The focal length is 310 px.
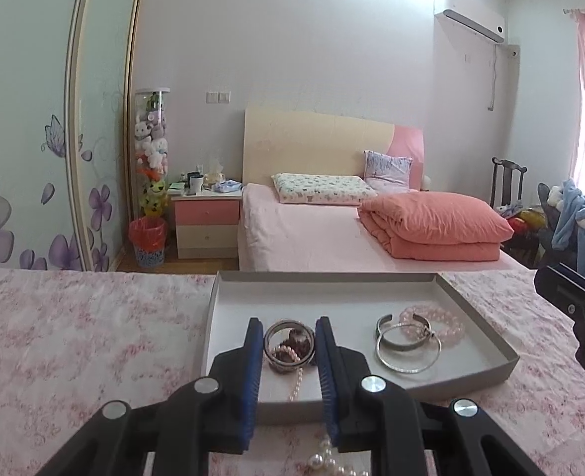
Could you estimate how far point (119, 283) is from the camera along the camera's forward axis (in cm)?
38.7

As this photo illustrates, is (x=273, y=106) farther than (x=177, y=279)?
Yes

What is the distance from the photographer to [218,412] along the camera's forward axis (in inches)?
2.71

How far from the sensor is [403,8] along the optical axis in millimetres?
1928

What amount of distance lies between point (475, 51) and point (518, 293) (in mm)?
2903

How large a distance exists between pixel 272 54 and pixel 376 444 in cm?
235.7

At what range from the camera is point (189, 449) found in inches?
2.06

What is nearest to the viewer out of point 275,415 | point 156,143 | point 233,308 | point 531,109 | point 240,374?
point 240,374

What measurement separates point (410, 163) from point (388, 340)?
2.283 meters

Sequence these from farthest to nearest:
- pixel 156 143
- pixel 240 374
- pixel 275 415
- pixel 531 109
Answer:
1. pixel 531 109
2. pixel 156 143
3. pixel 275 415
4. pixel 240 374

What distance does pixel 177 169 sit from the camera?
2.120 metres

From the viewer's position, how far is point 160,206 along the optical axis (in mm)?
1960

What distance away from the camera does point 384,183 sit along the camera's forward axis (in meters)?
2.164

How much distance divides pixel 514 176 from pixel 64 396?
3.162 metres

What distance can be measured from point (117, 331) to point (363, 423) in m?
0.322

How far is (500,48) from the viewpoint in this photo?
2164mm

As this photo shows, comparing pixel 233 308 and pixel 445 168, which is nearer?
pixel 233 308

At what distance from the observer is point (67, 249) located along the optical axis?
118.7cm

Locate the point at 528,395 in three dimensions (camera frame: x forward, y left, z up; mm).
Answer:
(229, -264, -170)

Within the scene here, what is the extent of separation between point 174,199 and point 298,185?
2.647ft

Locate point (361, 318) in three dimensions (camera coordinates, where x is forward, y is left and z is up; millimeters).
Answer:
(363, -86, -99)

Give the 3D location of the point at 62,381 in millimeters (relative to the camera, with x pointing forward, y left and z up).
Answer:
(209, 223, -135)

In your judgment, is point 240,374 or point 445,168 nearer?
point 240,374
